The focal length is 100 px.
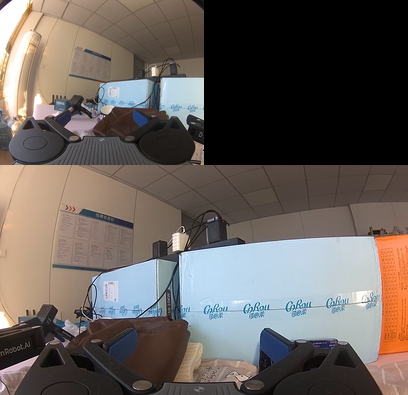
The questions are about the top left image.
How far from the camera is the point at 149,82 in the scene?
460 millimetres

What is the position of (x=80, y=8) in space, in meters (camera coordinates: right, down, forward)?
(-0.470, -1.718, 1.480)

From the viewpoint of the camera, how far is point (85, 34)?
224.9 centimetres

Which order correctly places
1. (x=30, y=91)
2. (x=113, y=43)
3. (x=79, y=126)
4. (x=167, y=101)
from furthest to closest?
(x=113, y=43), (x=30, y=91), (x=79, y=126), (x=167, y=101)

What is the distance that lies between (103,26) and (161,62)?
10.026 feet

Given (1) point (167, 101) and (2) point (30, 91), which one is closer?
(1) point (167, 101)

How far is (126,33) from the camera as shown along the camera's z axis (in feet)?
7.508

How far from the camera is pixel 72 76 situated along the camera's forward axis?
205.5 centimetres

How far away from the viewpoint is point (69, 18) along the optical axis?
182.0 cm

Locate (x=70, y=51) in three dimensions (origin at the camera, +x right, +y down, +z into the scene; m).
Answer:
(-0.749, -0.853, 2.022)

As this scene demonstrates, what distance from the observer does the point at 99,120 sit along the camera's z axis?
1.996 ft

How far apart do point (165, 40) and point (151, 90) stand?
2.696 meters

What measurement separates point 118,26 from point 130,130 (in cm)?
249.6

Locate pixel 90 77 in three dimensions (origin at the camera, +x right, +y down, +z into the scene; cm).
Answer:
(-29.4, -23.6, 234.4)

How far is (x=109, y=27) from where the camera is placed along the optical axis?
2.150 metres

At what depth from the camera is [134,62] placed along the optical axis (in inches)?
136.62

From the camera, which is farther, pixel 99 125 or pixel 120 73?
pixel 120 73

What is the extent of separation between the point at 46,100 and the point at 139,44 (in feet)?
10.096

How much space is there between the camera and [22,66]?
1.025m

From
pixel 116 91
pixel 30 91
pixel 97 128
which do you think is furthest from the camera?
pixel 30 91

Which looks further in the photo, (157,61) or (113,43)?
(157,61)

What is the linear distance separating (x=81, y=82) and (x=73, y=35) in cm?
123.1

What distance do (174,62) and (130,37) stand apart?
8.133 ft
